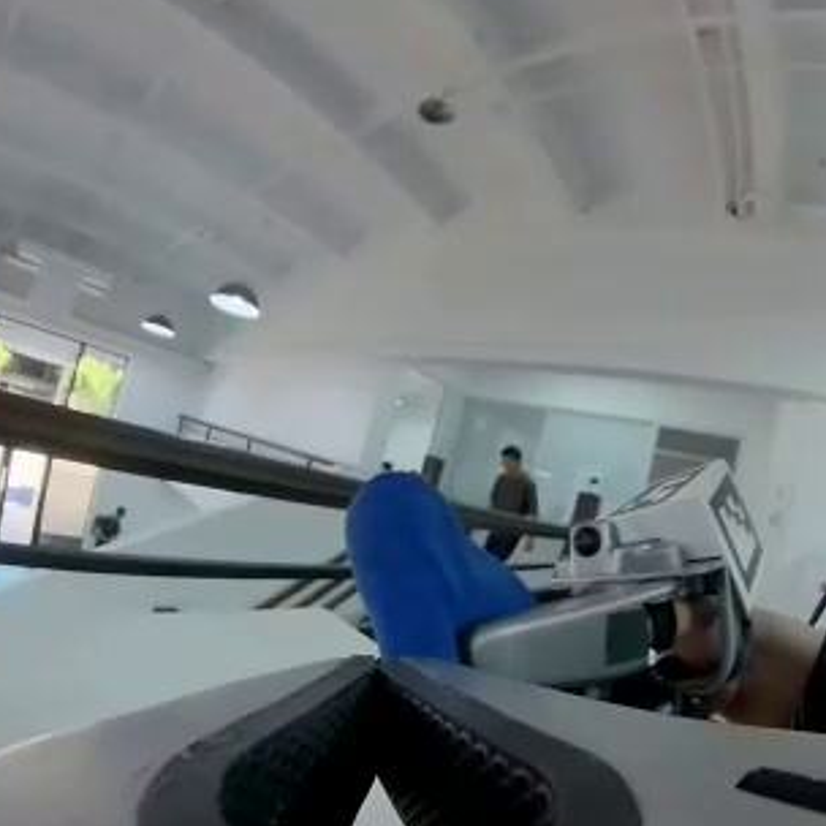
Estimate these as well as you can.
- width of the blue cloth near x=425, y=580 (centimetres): 6
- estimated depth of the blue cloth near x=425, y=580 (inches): 5
